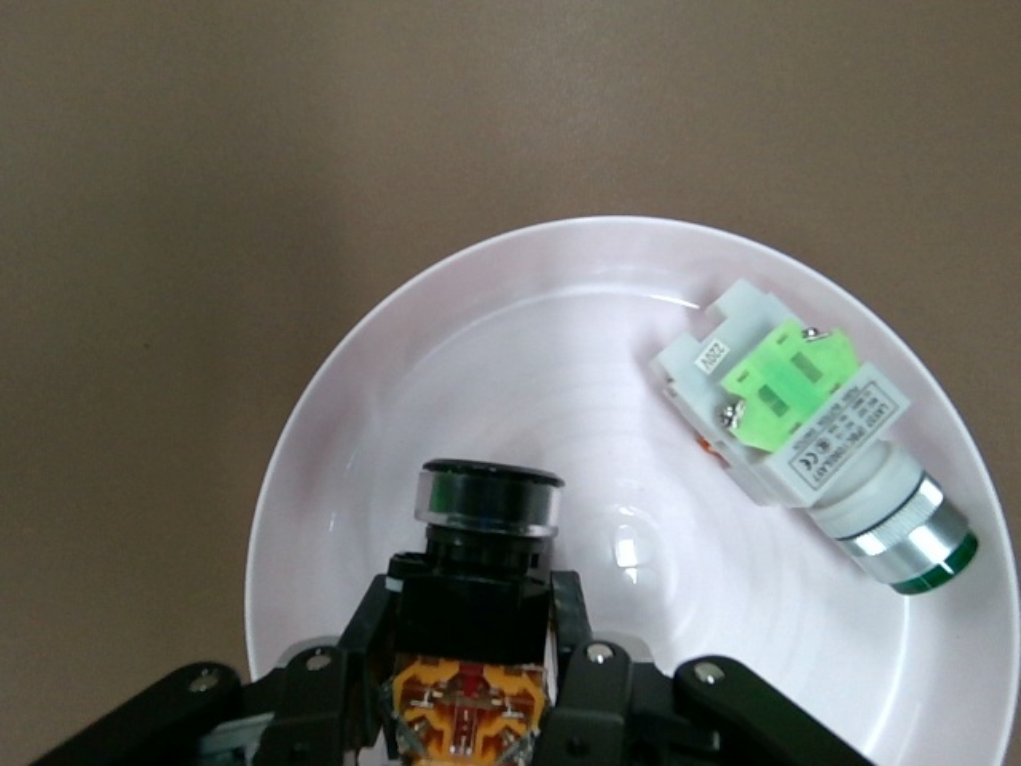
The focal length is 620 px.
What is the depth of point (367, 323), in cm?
16.0
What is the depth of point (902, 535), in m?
0.142
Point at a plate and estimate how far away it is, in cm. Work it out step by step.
Pixel: (512, 351)
Edges: (631, 634), (689, 223)
Apparent span = √((689 − 631)² + (634 − 223)²) = 415 px
Physical span ≈ 10.8 cm
Distance from the camera = focal length × physical span / apparent span = 620 × 10.8 / 415 = 16.1 cm
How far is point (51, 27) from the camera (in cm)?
19.8
